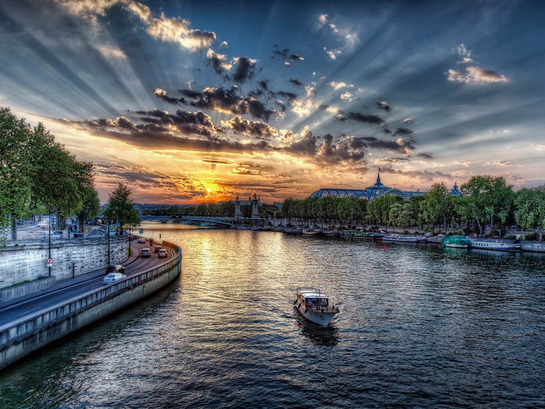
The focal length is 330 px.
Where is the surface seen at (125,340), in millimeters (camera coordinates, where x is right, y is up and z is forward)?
(-12512, -11670, 29440)

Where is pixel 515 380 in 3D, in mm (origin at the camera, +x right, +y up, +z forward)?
(16618, -12000, 21840)

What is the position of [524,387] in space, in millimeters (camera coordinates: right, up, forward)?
(16545, -12000, 20953)

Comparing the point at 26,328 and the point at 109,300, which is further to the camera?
the point at 109,300

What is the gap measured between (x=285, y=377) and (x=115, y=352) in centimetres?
1377

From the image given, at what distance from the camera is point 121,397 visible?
20763mm

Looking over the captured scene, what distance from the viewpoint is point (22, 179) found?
37.3 meters

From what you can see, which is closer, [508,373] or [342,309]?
[508,373]

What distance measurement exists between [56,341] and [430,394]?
1110 inches

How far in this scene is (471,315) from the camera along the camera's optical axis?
35089mm

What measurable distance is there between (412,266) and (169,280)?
46564 millimetres

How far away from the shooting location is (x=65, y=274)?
42.1 meters

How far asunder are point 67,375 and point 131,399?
5932mm

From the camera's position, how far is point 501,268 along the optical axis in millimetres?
62168

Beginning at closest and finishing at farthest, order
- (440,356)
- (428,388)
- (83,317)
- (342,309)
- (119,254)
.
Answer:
(428,388) < (440,356) < (83,317) < (342,309) < (119,254)

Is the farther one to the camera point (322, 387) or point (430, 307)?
point (430, 307)

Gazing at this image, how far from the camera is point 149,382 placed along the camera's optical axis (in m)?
22.4

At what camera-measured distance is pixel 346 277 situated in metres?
55.4

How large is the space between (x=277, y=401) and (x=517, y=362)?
18.6 metres

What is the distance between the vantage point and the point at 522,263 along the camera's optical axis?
6719 cm

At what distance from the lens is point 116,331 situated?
3167cm

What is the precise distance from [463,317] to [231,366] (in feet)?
82.7

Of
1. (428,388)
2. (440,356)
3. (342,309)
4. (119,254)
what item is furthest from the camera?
(119,254)
